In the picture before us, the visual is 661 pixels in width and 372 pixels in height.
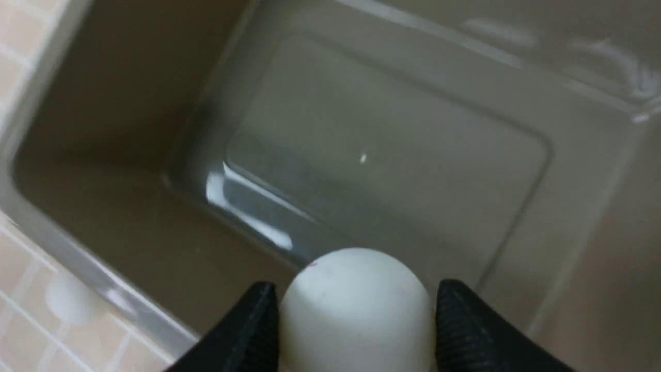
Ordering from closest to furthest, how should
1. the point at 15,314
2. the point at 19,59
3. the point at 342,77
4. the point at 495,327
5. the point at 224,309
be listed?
the point at 495,327
the point at 224,309
the point at 342,77
the point at 15,314
the point at 19,59

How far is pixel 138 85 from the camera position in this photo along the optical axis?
267mm

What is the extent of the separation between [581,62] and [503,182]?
70mm

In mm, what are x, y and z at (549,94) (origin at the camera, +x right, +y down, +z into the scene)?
(107, -52, 242)

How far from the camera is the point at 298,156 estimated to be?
0.918 ft

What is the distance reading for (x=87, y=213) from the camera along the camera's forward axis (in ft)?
0.76

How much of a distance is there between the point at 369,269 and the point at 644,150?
7.43 inches

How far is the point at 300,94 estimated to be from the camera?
284 millimetres

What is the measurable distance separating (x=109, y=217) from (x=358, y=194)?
0.13 meters

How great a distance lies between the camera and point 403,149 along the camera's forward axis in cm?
26.2

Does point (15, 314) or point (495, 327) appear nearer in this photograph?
point (495, 327)

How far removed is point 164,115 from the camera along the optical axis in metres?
0.29

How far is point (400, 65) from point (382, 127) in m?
0.04

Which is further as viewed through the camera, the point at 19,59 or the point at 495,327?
the point at 19,59

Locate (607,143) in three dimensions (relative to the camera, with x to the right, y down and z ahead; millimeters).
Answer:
(131, -25, 232)

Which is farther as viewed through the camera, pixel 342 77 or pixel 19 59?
pixel 19 59

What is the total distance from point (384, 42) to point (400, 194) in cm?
8.9

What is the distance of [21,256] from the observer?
0.33m

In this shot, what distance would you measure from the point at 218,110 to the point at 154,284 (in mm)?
134

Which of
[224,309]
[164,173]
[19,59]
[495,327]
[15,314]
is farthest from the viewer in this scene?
[19,59]

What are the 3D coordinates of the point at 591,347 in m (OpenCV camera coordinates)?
(0.120, 0.074, 0.225)

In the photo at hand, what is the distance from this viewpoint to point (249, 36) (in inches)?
11.78

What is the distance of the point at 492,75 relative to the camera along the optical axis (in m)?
0.25
